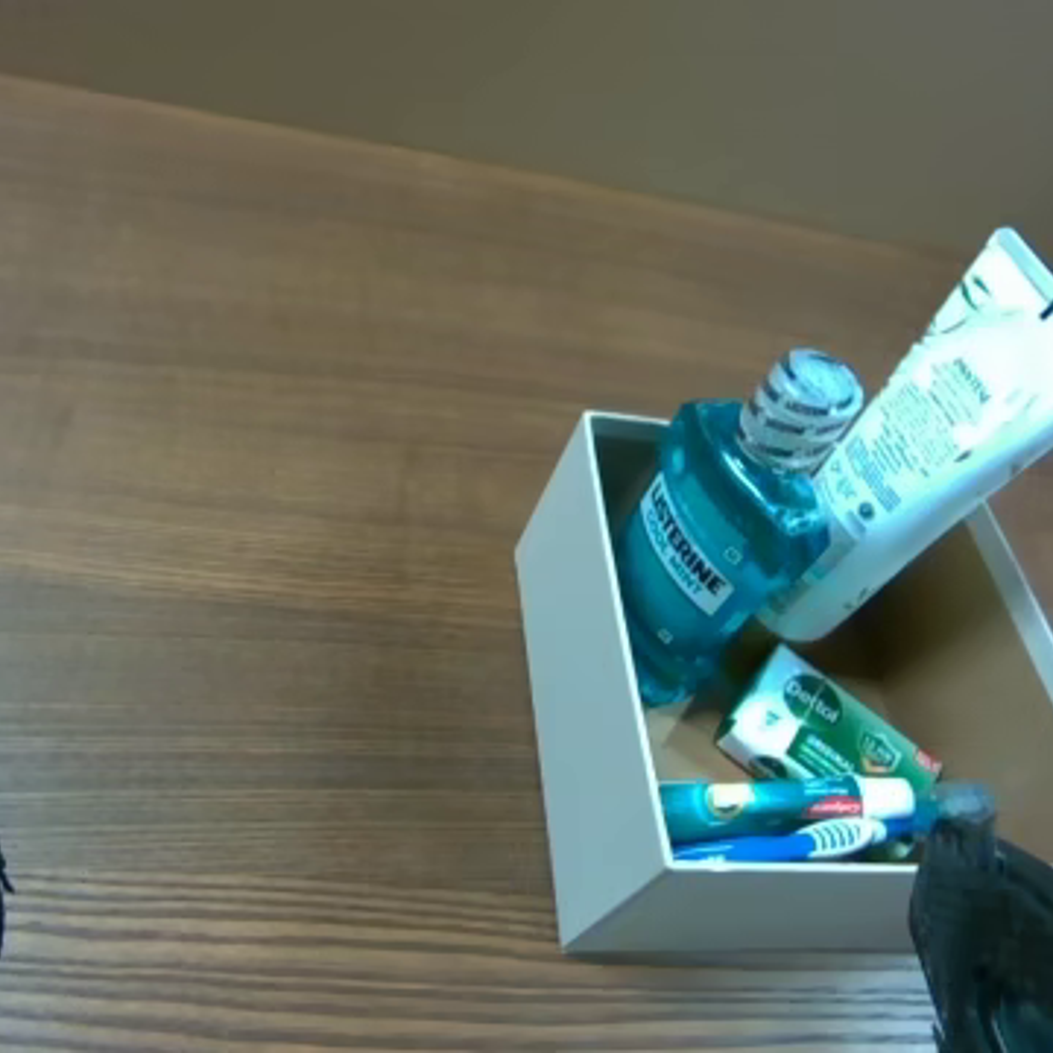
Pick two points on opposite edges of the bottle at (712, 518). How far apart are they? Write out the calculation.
Physical size: about 7.3 cm
Endpoints: (646, 489), (812, 563)
Size in the image = sqrt((812 - 646)^2 + (563 - 489)^2) = 182 px
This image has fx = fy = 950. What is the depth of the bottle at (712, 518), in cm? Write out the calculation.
Distance = focal length * physical size / size in the image = 950 * 7.3 / 182 = 38.1 cm
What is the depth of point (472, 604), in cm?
44.1
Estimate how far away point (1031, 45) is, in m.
0.612
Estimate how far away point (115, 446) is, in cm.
44.8
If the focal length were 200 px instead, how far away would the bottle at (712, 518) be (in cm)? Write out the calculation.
Distance = focal length * physical size / size in the image = 200 * 7.3 / 182 = 8.0 cm
